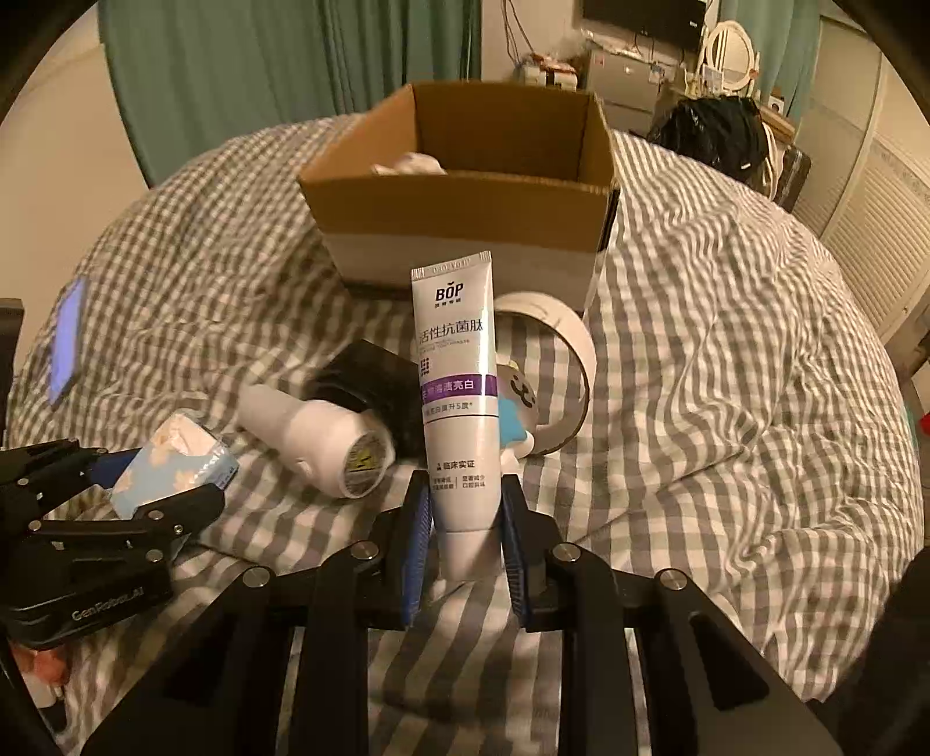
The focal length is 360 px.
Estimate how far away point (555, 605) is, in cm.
6.5
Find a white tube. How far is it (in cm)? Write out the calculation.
Pixel: (453, 295)
Edge pixels: (423, 418), (498, 414)
Size in pixels = √((498 - 423)² + (418 - 414)²) = 75 px
True size ≈ 2.3 cm
Depth = focal length · true size / size in pixels = 360 · 2.3 / 75 = 11.0 cm
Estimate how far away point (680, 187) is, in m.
0.359
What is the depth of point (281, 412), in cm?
17.6
